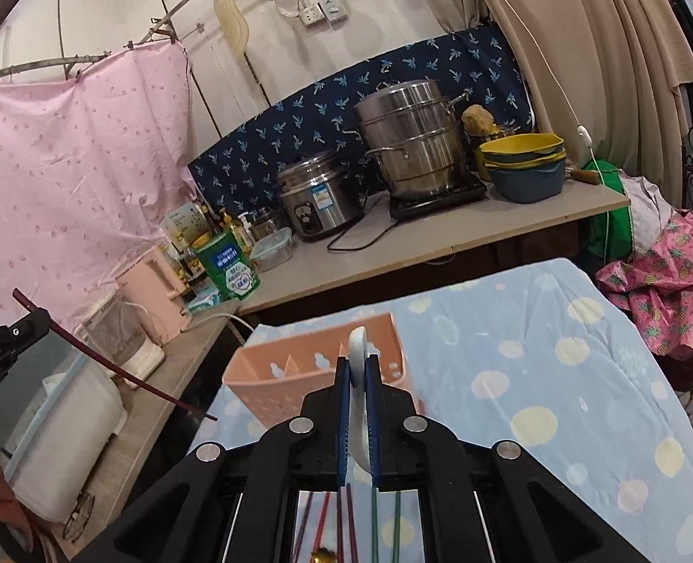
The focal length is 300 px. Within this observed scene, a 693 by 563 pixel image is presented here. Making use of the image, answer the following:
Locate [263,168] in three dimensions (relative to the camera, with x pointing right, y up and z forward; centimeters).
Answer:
(-35.3, 48.1, 118.0)

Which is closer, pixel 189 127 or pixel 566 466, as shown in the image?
pixel 566 466

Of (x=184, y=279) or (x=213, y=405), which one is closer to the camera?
(x=213, y=405)

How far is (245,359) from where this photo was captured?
33.4 cm

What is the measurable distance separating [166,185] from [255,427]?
43.83 inches

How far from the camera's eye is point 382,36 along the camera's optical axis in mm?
908

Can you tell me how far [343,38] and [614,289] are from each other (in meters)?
1.32

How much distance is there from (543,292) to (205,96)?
1503 millimetres

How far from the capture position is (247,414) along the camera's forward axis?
435 mm

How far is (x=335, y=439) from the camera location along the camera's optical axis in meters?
0.07

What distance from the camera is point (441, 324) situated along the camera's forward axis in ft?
1.48

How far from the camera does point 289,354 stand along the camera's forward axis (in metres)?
0.33

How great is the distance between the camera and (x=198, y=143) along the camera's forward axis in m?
1.23

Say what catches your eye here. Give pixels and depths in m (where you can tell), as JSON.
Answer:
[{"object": "pink sheet", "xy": [66, 170]}, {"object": "green tin", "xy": [227, 266], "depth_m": 0.791}, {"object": "desk", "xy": [550, 354], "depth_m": 0.313}, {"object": "stacked steel steamer", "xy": [412, 141], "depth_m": 0.695}, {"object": "wooden counter", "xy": [453, 237], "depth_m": 0.637}, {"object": "rice cooker", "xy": [315, 199], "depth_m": 0.911}]

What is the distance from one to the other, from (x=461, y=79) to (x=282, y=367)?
1.11 m

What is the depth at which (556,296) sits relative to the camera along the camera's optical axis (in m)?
0.39

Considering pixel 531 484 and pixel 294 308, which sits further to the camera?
pixel 294 308

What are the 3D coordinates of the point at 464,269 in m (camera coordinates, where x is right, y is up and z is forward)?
(0.303, 0.032, 0.734)
